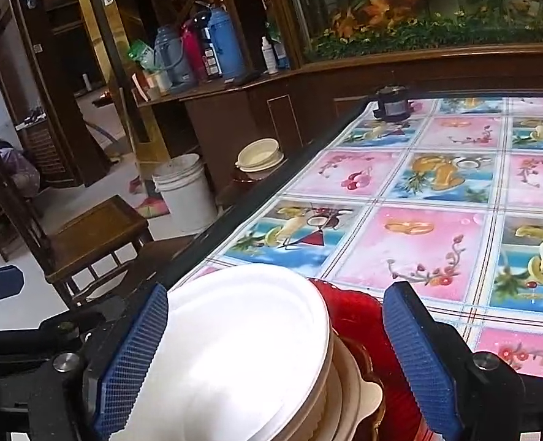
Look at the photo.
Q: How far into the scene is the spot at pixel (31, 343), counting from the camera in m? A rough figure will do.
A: 0.1 meters.
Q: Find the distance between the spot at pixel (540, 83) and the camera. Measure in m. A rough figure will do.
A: 1.0 meters.
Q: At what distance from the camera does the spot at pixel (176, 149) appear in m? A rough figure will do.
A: 2.3 meters.
